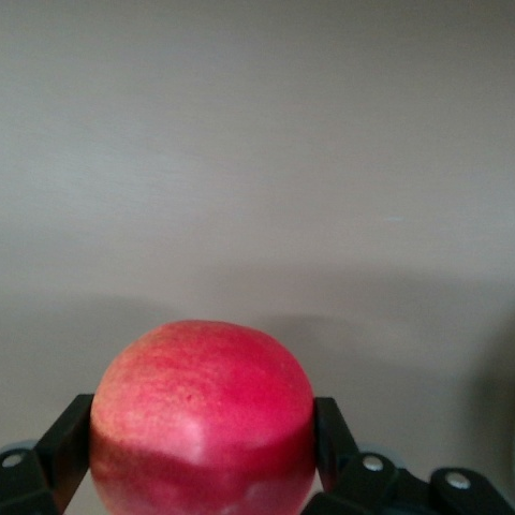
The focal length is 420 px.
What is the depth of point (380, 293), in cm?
24.4
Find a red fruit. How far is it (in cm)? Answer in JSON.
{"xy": [202, 410], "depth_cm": 11.6}
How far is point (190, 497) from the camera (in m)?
0.11
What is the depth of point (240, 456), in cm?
11.4
